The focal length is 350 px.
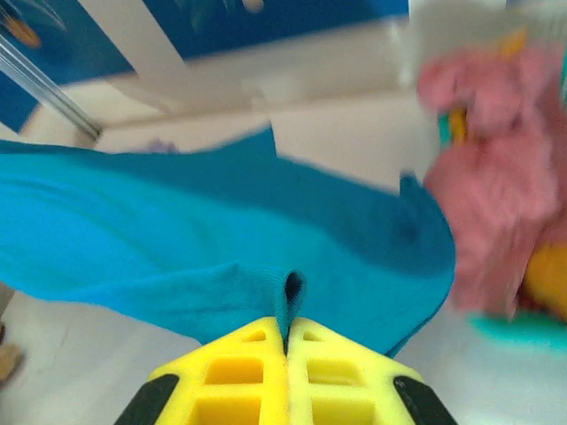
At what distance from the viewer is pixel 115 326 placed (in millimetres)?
582

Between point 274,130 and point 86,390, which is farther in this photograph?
point 274,130

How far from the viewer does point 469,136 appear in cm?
40.6

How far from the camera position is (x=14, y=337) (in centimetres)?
65.0

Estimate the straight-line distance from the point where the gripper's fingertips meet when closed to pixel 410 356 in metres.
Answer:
0.377

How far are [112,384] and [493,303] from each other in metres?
0.534

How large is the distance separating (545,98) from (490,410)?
366 mm

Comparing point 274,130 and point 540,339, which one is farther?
point 274,130

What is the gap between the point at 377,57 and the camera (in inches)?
23.04

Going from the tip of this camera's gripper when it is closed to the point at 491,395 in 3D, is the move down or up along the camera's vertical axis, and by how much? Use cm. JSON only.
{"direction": "down", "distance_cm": 16.1}

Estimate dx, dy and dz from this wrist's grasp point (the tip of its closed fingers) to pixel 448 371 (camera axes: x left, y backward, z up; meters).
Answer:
(-0.187, -0.296, -0.146)

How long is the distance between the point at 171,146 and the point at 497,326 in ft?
2.209

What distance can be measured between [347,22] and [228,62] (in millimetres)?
236

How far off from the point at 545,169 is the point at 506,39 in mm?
274

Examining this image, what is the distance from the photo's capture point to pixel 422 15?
1.669ft

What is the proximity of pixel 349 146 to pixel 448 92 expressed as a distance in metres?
0.210

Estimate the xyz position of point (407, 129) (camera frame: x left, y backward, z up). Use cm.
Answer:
(-20.7, -57.3, 13.7)

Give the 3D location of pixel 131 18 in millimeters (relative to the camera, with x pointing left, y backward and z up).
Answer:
(267, -613, 346)

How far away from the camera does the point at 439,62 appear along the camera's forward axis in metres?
0.425

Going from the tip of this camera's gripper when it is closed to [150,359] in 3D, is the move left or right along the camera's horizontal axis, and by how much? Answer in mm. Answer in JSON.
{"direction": "left", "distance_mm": 203}

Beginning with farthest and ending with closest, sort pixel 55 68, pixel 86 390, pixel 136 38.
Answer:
pixel 55 68, pixel 136 38, pixel 86 390

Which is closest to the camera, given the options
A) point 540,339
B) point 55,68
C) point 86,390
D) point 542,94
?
point 540,339

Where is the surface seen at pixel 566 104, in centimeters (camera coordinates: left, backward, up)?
(-36.9, -44.7, 14.1)

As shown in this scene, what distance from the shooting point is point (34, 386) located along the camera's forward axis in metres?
0.579

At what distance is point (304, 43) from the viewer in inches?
23.21

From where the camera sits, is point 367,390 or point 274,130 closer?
point 367,390

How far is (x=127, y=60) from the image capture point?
2.308 ft
